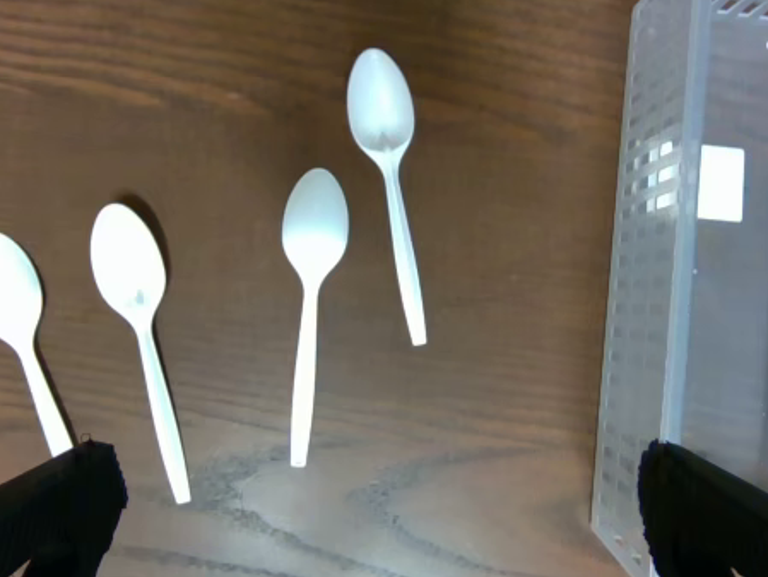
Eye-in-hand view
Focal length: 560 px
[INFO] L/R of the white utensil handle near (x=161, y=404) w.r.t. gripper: left
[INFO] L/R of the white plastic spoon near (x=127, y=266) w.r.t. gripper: left
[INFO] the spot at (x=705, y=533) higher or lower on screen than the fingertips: lower
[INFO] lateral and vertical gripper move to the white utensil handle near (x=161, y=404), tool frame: left 118 mm / down 128 mm
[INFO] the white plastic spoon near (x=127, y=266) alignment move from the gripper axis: left 135 mm / down 57 mm
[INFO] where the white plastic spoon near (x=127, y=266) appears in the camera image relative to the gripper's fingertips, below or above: above
